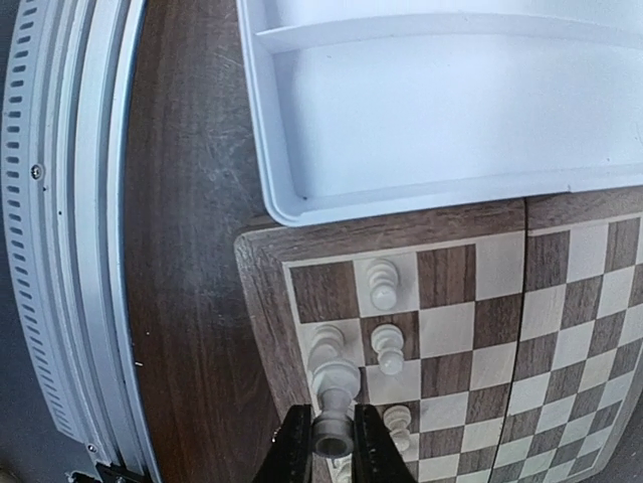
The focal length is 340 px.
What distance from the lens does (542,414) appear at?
18.1cm

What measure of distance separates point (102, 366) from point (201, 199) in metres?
0.168

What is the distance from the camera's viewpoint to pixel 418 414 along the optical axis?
18.2cm

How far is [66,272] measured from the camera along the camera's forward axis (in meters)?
0.196

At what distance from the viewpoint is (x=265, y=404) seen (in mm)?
215

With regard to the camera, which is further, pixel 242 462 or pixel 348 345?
pixel 242 462

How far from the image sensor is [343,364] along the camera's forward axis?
108 mm

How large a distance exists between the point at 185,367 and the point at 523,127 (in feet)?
0.842

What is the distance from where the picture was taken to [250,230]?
156 millimetres

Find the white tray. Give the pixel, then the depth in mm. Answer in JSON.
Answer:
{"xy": [262, 152], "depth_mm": 130}

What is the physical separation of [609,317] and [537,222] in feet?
0.312

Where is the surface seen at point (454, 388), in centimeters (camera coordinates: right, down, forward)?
(7.4, 8.6, 17.5)

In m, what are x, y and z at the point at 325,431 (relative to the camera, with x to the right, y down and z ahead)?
(0.000, 0.051, 0.082)

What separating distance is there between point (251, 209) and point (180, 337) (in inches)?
3.98

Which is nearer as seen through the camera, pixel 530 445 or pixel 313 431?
pixel 313 431

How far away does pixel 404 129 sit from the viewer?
0.520 ft

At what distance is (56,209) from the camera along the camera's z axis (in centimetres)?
18.2

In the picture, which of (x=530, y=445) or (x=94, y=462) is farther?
(x=94, y=462)
